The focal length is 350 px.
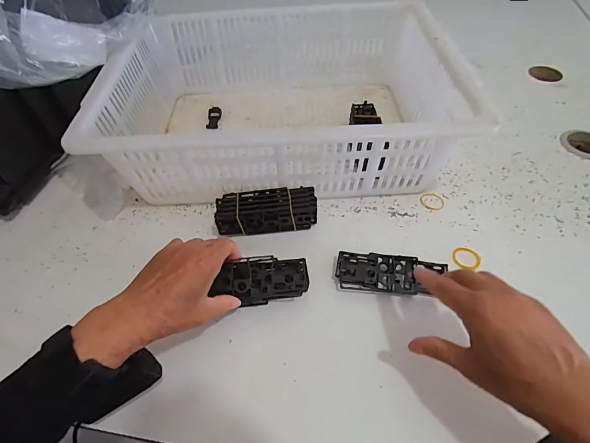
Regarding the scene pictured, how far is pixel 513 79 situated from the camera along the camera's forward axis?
2.277ft

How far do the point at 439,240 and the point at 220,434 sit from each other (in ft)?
1.102

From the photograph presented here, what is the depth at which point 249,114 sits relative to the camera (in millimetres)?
635

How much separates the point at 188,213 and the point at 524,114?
0.587m

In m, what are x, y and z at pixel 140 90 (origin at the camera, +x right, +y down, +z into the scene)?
(-0.248, -0.210, 0.565)

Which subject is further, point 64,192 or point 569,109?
point 569,109

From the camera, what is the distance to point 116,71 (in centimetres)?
50.6

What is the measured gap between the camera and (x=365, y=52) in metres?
0.672

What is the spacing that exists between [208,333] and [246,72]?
20.26 inches

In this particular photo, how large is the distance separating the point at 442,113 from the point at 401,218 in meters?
0.158

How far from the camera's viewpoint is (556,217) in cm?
47.3

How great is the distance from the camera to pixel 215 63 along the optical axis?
2.228 ft

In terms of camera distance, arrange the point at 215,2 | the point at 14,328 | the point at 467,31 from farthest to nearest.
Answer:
the point at 215,2, the point at 467,31, the point at 14,328

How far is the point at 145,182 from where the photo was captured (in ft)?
1.534

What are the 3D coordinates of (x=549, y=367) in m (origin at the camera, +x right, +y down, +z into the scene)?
(0.164, 0.094, 0.228)

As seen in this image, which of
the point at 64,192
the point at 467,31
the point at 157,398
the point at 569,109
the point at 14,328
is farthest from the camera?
the point at 467,31

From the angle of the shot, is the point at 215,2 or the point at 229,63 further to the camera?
the point at 215,2

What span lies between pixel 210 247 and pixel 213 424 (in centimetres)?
16.7

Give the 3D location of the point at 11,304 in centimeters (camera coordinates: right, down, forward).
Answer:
(-34.7, 10.2, 42.2)

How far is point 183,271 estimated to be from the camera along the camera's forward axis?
1.027ft

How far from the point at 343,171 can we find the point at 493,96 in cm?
39.4

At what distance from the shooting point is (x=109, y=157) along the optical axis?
1.379ft

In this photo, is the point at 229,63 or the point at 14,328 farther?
the point at 229,63
